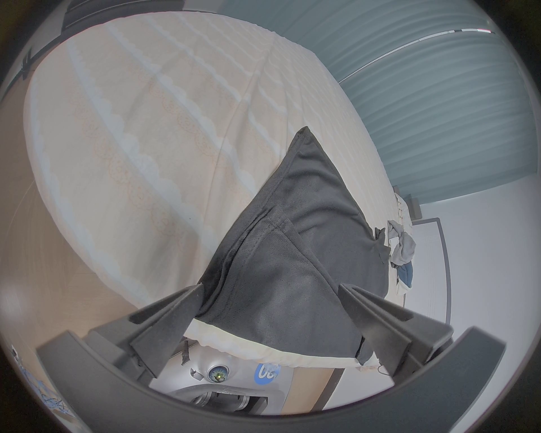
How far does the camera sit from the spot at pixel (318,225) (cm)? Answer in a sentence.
The estimated depth of the spot at pixel (318,225) from the camera is 20.6 centimeters.
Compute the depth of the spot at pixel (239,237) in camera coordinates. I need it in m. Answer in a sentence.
The spot at pixel (239,237) lies at roughly 0.135 meters from the camera.
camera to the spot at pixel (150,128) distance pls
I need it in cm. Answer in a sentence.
The distance between the lens and the spot at pixel (150,128) is 9.6 centimeters.
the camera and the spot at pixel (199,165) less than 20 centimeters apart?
Yep.
